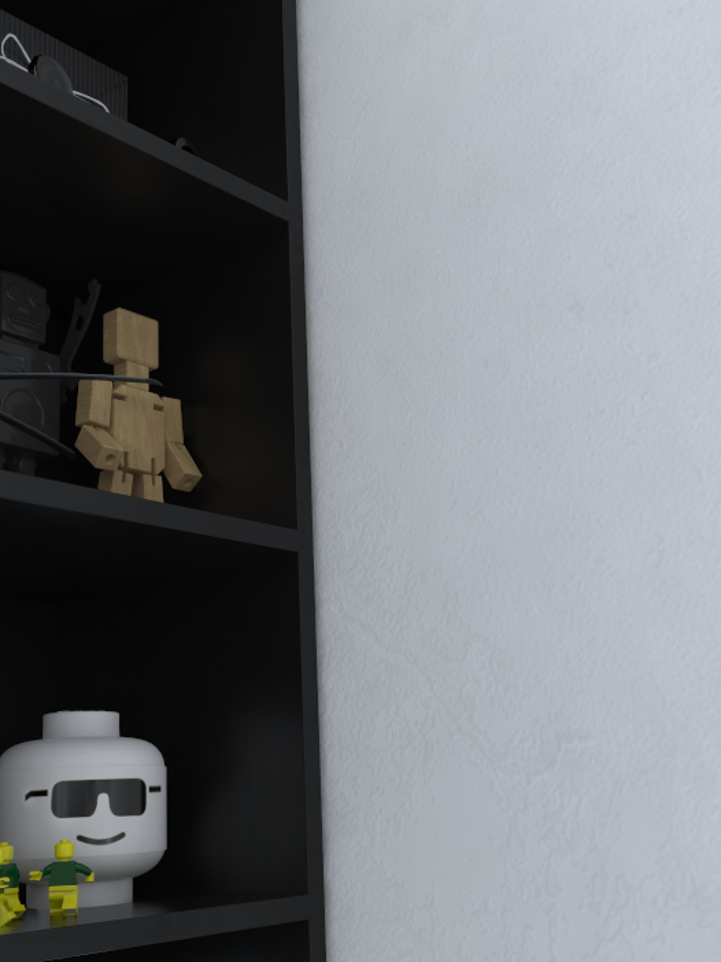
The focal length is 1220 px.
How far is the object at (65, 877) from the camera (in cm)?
88.9
